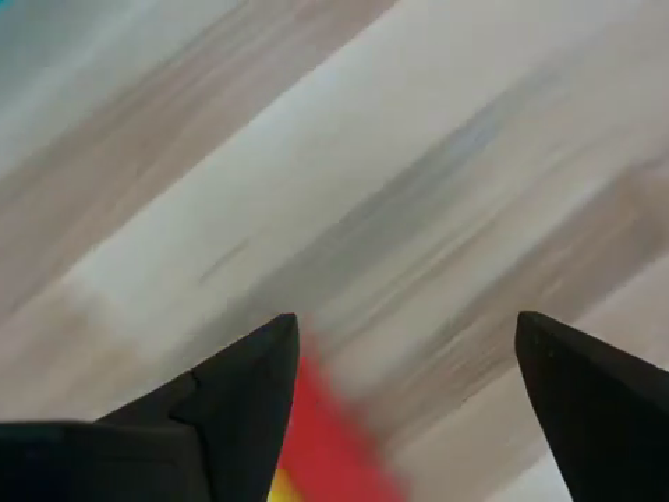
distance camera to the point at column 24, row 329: 0.162 meters
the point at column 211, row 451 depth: 0.063 meters
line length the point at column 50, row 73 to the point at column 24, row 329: 0.086 meters
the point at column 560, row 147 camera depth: 0.156 meters
